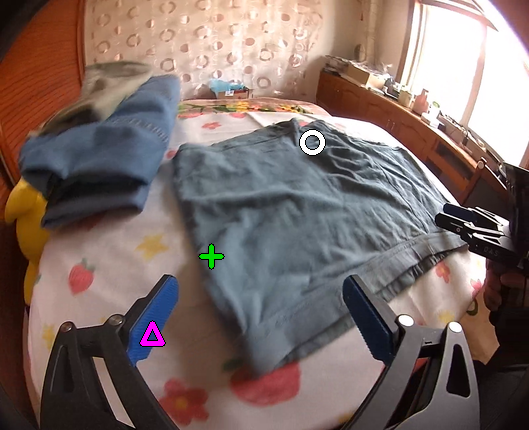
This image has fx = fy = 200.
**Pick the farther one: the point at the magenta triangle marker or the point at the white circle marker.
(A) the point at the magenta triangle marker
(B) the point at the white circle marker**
B

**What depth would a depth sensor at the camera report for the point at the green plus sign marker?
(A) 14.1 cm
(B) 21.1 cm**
A

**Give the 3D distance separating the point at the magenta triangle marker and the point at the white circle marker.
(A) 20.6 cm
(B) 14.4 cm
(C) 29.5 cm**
C

